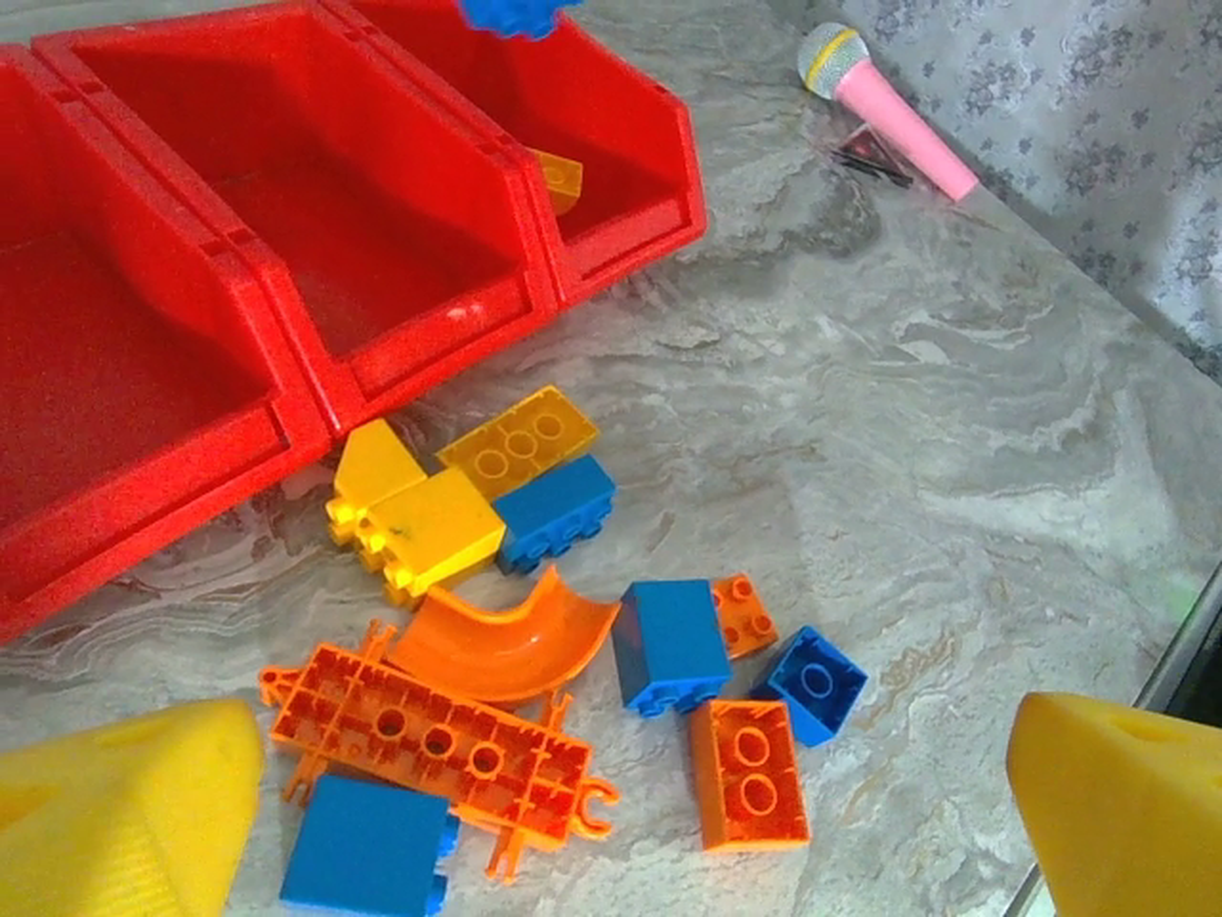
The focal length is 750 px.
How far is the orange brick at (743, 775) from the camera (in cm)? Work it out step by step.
Real span ≈ 3.6 cm
Opposite edges: (696, 782), (796, 768)
Span in the image = √((796 - 696)² + (782 - 768)²) = 101 px
Distance from the camera = focal length × real span / span in the image = 750 × 3.6 / 101 = 26.7 cm
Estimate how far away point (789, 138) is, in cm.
56.3
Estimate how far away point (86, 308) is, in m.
0.302
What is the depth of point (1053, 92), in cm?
62.8
